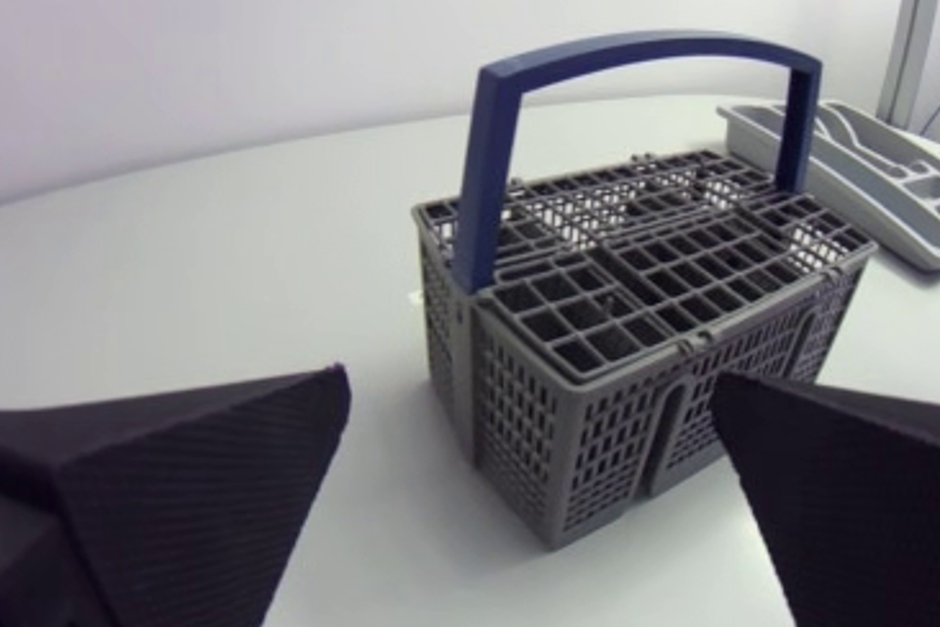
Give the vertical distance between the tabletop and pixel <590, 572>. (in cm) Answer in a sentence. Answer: Its height is 0.0 cm.
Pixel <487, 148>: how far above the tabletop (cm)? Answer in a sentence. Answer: Its height is 17.9 cm.
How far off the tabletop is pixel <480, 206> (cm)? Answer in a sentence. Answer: It's 15.6 cm up.
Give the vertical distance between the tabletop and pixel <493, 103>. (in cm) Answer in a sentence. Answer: Its height is 19.6 cm.
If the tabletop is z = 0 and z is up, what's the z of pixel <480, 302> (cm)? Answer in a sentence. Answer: Its height is 11.8 cm.
